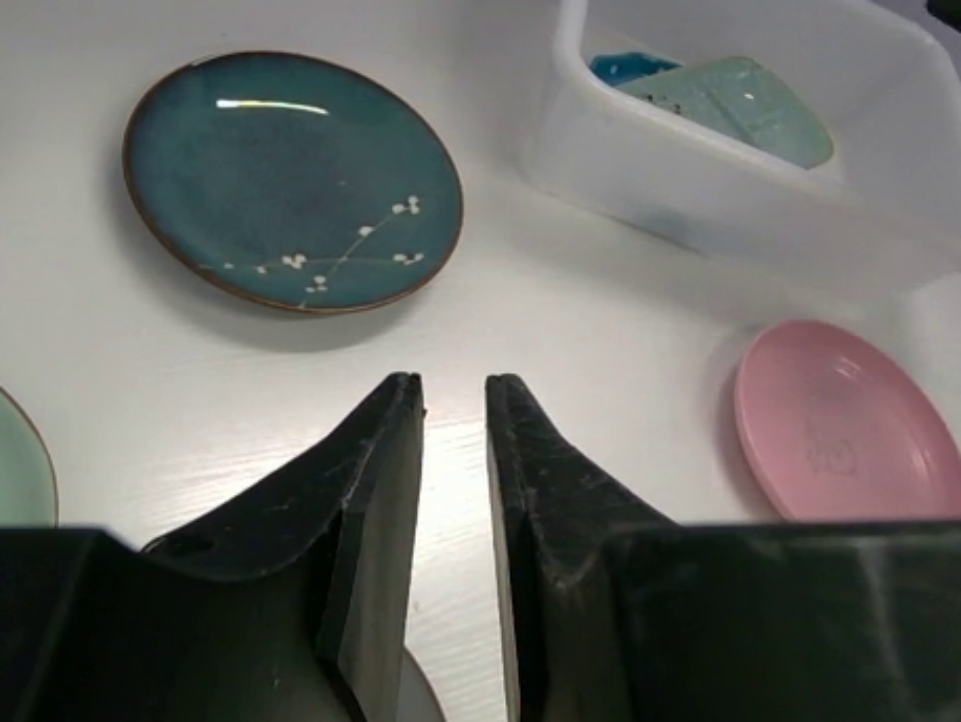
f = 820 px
<question>Pick the scalloped blue plate at x=282, y=175 as your reference: is the translucent white plastic bin at x=599, y=139 to the left or to the right in the frame?</question>
<answer>Right.</answer>
<question>If the gripper fingers can only open to 50 cm, is the scalloped blue plate at x=282, y=175 too wide to fit between them?</question>
<answer>No.</answer>
